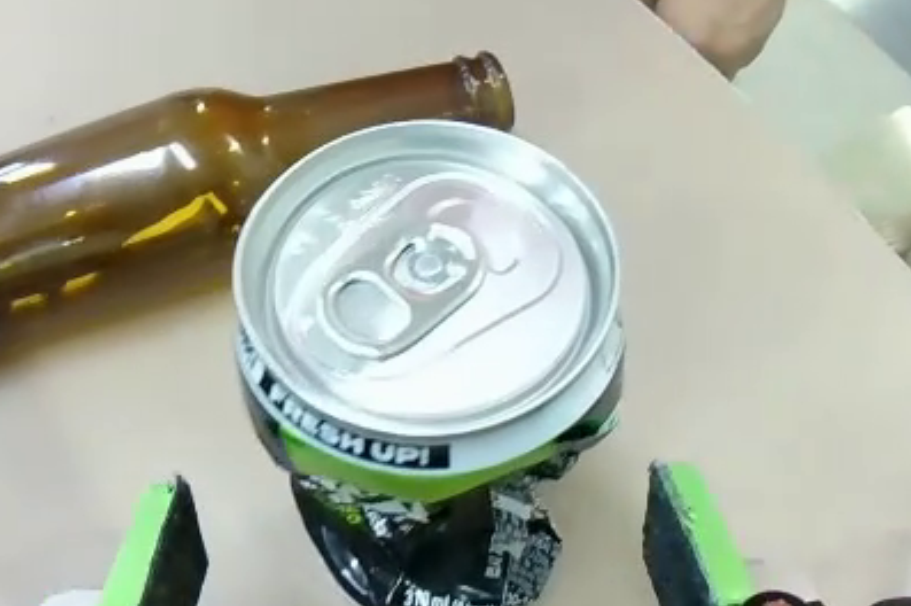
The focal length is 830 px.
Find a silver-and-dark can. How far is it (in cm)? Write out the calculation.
Location: (430, 267)
Endpoints: (245, 382), (621, 368)
Size in pixels = √((621 − 245)² + (382 − 368)²) = 376 px
Physical size ≈ 5.2 cm
Depth = focal length × physical size / size in pixels = 830 × 5.2 / 376 = 11.5 cm
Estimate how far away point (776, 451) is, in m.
0.219
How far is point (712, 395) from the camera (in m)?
0.228
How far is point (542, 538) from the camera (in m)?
0.177
